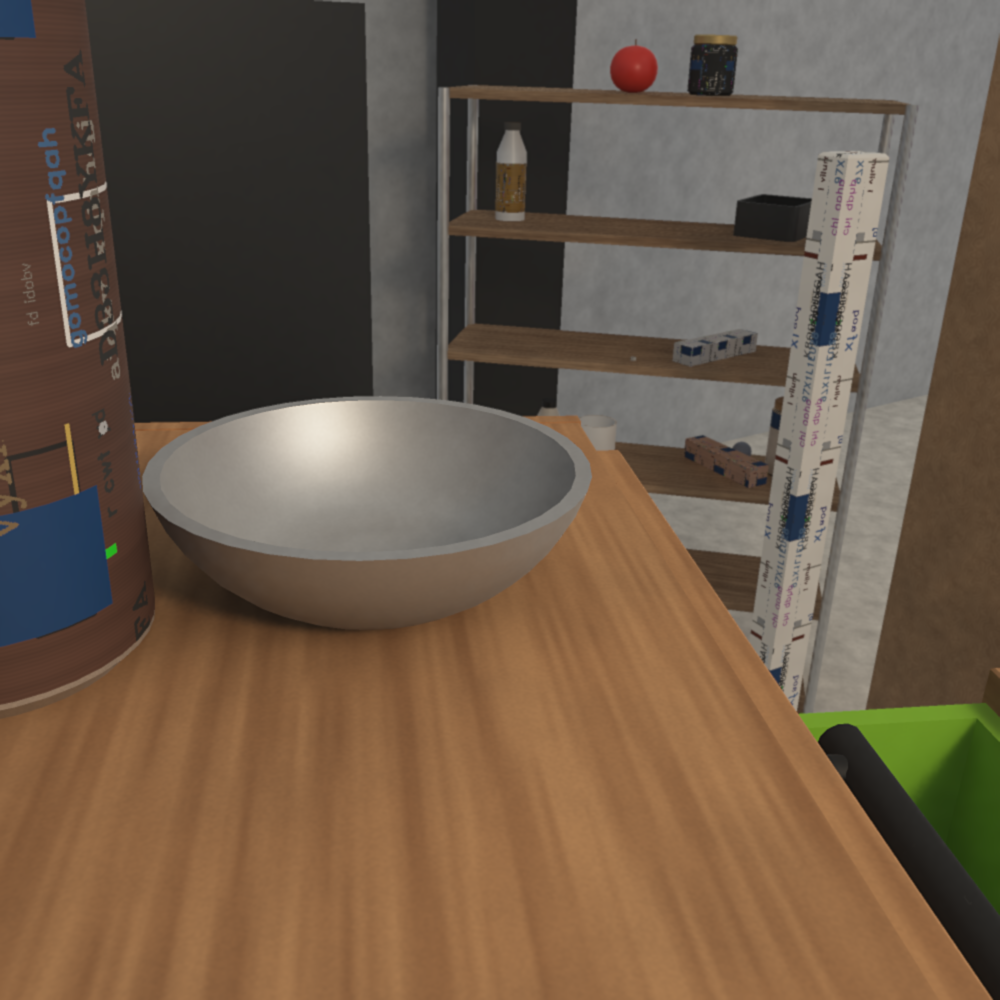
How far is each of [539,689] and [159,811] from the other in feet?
0.20

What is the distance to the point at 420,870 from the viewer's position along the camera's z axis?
5.23 inches

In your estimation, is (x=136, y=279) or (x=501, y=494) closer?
(x=501, y=494)

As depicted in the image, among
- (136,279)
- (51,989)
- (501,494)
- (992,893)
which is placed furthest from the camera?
(136,279)

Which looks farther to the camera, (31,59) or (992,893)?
(992,893)

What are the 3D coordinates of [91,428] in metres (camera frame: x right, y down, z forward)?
(-0.060, -0.011, 0.153)

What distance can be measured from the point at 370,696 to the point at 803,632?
4.811ft

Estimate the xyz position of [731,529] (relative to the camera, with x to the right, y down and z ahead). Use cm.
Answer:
(65.3, 8.3, 292.3)

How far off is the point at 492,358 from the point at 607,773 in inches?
70.71

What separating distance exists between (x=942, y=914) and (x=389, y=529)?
12.7 centimetres

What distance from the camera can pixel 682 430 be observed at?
3462mm

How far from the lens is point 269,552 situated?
159mm

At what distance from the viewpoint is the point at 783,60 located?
10.328 ft

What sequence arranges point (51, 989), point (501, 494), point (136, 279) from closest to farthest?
point (51, 989) < point (501, 494) < point (136, 279)

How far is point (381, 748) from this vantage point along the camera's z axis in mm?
156

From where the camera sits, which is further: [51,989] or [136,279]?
[136,279]

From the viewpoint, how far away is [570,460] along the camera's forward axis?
0.658 ft

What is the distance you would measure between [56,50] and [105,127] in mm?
791

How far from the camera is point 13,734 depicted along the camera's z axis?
0.16m

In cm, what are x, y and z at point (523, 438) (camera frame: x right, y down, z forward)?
(0.5, -1.3, 21.8)

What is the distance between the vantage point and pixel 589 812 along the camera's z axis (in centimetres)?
14.4

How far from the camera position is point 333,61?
915mm

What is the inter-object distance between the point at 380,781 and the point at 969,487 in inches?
47.44
